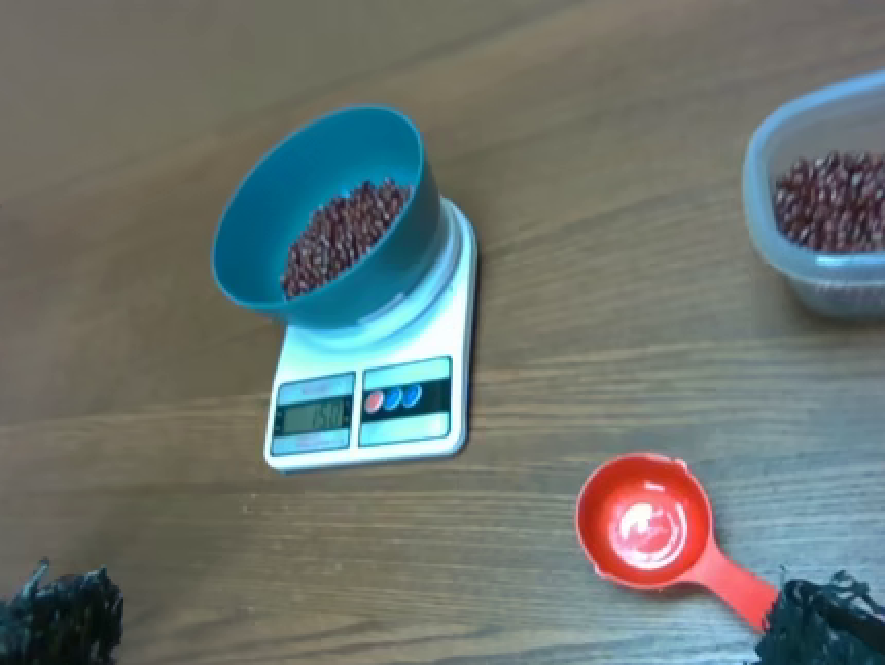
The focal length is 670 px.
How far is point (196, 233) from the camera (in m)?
0.692
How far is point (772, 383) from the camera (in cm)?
35.7
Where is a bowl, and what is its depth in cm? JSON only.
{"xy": [359, 145], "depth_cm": 49.0}
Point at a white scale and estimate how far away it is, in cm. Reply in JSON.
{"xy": [373, 379], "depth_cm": 45.3}
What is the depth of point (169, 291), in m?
0.658
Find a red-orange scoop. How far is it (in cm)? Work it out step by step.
Pixel: (643, 505)
Edge pixels: (664, 587), (699, 482)
Size in the image = √((699 − 664)² + (587 − 482)²) = 111 px
Physical size ≈ 5.3 cm
Distance from the camera = focal length × physical size ÷ size in the image = 670 × 5.3 ÷ 111 = 32.0 cm
